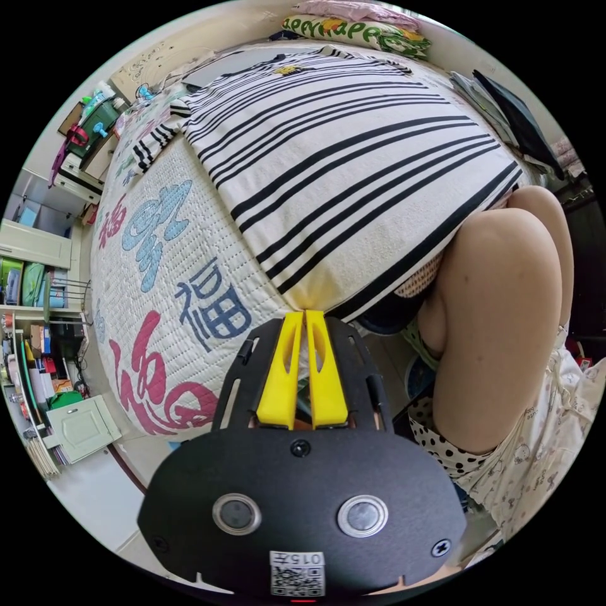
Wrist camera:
| Distance (the spot at (276, 216), the spot at (388, 368)) (cm) | 74.5 |
| point-to-point distance the spot at (386, 170)–the spot at (239, 412) (cm) | 24.8 |
| nearest pick (the spot at (386, 170), the spot at (239, 412)) | spot at (239, 412) |
| the spot at (388, 368) depth (cm) | 69.5 |
| greater camera distance (the spot at (276, 216), the spot at (352, 394)) | spot at (276, 216) |
| the spot at (257, 387) z-depth (cm) | 7.0 |
